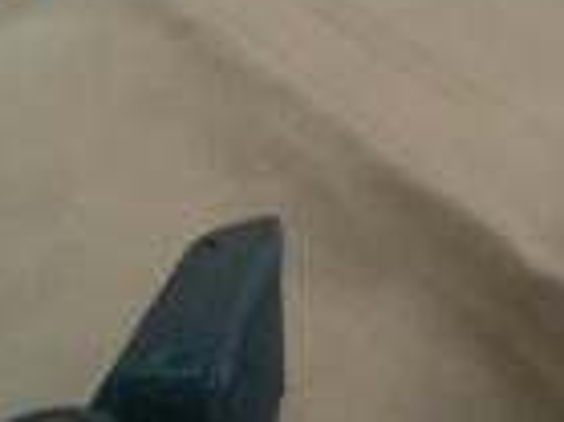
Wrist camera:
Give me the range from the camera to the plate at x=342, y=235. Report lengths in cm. no plate in view
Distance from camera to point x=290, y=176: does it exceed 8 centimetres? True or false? true
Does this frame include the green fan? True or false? false
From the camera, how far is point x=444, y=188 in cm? 14.6 centimetres
